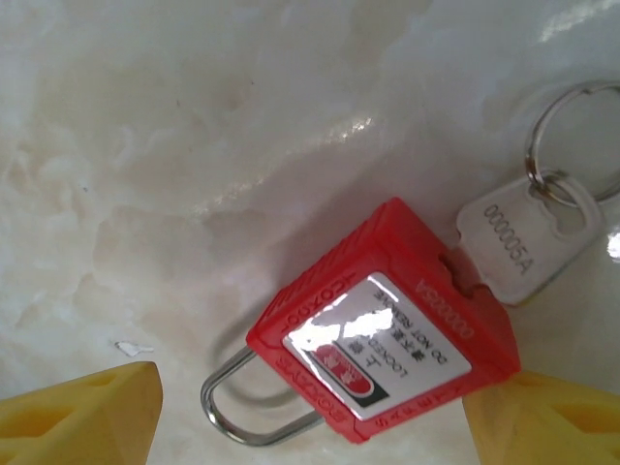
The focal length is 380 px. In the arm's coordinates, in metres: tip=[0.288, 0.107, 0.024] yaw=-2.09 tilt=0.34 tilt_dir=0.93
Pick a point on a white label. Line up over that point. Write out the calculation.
White label: at (371, 346)
Spot straight below the gripper: (312, 380)
Error right in the image ≈ 0.014 m
Error up in the image ≈ 0.017 m
Image right, in the arm's axes = (cos(yaw), sin(yaw)) = (cos(-2.09), sin(-2.09)) = (-0.496, -0.868)
Image up, in the arm's axes = (-sin(yaw), cos(yaw)) = (0.868, -0.496)
Move = error right × image right + error up × image up = 0.014 × (-0.496, -0.868) + 0.017 × (0.868, -0.496) = (0.008, -0.021) m
Goal = tip + move = (0.288, 0.107) + (0.008, -0.021) = (0.296, 0.086) m
Distance to move = √(0.008² + (-0.021)²) = 0.022 m
Already lined up (within 0.02 m)? 0.022 ≥ 0.02, so no
